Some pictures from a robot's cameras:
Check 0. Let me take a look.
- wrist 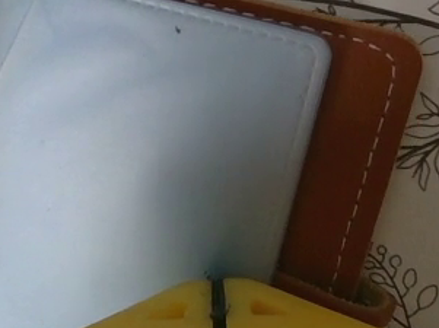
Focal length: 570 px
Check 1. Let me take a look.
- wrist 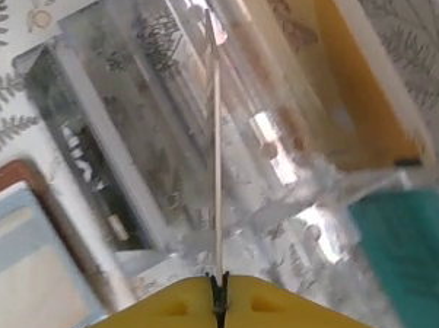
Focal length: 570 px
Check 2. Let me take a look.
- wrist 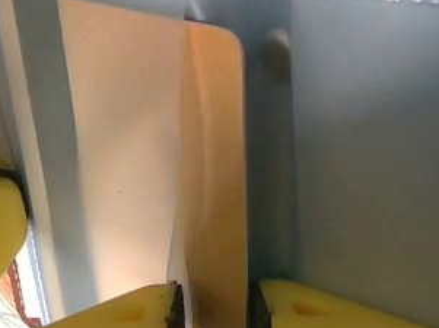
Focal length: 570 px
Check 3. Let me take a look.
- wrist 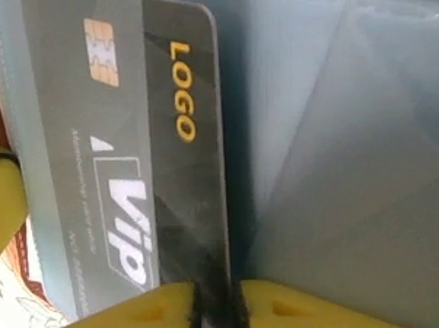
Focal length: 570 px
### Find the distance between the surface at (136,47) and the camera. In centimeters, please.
~8.8 centimeters

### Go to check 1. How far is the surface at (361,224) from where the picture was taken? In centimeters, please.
~18.9 centimeters

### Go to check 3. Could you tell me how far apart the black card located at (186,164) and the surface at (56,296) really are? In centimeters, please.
~7.7 centimeters

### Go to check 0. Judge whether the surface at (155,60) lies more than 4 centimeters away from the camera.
yes

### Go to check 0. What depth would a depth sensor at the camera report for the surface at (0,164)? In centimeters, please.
~9.9 centimeters

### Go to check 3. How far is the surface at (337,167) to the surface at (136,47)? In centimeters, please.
~3.6 centimeters

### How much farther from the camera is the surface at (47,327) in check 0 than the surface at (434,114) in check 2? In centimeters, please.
3.9 centimeters

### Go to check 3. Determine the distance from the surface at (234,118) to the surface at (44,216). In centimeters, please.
~7.0 centimeters

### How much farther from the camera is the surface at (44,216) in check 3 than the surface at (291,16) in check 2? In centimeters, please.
6.5 centimeters

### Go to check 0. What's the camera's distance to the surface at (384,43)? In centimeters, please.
~8.5 centimeters

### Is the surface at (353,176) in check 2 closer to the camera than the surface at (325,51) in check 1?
yes

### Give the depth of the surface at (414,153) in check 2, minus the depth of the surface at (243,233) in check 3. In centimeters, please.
-2.5 centimeters

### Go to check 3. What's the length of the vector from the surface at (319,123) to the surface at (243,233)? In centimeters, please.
~2.6 centimeters

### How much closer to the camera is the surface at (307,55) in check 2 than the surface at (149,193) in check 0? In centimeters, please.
2.1 centimeters

